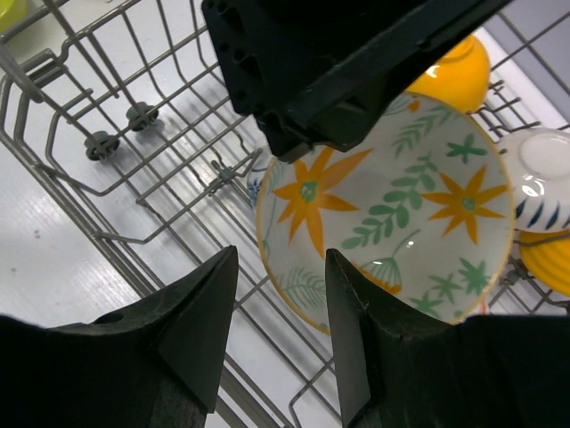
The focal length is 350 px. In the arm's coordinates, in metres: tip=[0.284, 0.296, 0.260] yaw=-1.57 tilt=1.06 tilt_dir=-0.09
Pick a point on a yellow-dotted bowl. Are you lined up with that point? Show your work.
Yellow-dotted bowl: at (456, 80)
Going straight down, the gripper lands at: (274, 257)
Gap right in the picture ≈ 0.180 m
Gap up in the picture ≈ 0.171 m
Picture right, in the arm's axes = (cos(yaw), sin(yaw)) = (cos(-1.57), sin(-1.57)) = (0.001, -1.000)
Picture up, in the arm's axes = (-sin(yaw), cos(yaw)) = (1.000, 0.001)
Move = gap right × picture right + gap up × picture up = 0.180 × (0.001, -1.000) + 0.171 × (1.000, 0.001) = (0.171, -0.180) m
New position = tip + move = (0.284, 0.296) + (0.171, -0.180) = (0.455, 0.116) m
Distance to move = √(0.171² + (-0.180)²) = 0.248 m
Lined up (within 0.02 m)? 0.248 ≥ 0.02, so no
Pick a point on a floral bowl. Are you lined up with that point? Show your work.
Floral bowl: at (414, 204)
Going straight down, the gripper lands at: (274, 257)
Gap right in the picture ≈ 0.083 m
Gap up in the picture ≈ 0.032 m
Picture right, in the arm's axes = (cos(yaw), sin(yaw)) = (cos(-1.57), sin(-1.57)) = (0.001, -1.000)
Picture up, in the arm's axes = (-sin(yaw), cos(yaw)) = (1.000, 0.001)
Move = gap right × picture right + gap up × picture up = 0.083 × (0.001, -1.000) + 0.032 × (1.000, 0.001) = (0.032, -0.083) m
New position = tip + move = (0.284, 0.296) + (0.032, -0.083) = (0.316, 0.213) m
Distance to move = √(0.032² + (-0.083)²) = 0.089 m
Lined up (within 0.02 m)? 0.089 ≥ 0.02, so no
